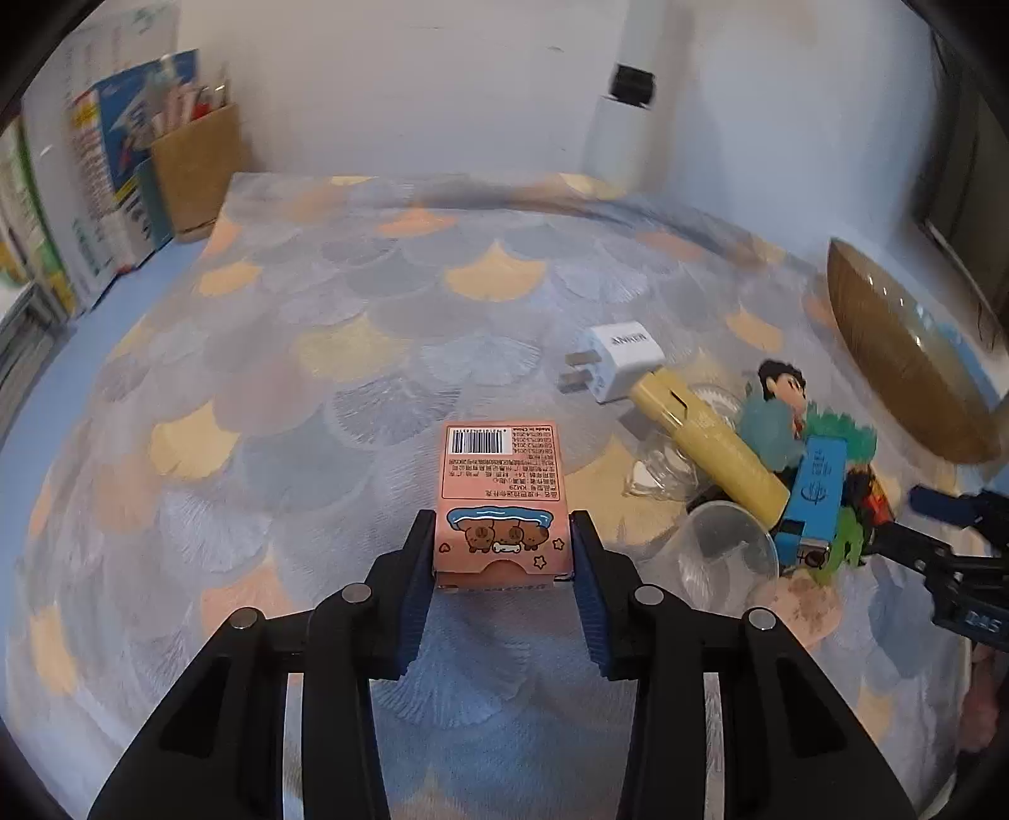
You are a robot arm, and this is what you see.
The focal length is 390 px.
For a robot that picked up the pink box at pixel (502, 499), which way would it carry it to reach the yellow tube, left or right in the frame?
right
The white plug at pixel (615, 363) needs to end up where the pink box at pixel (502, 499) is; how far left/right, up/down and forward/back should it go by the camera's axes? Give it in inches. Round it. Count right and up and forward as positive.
(-2, -2, -1)
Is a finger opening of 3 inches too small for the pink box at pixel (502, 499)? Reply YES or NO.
NO.
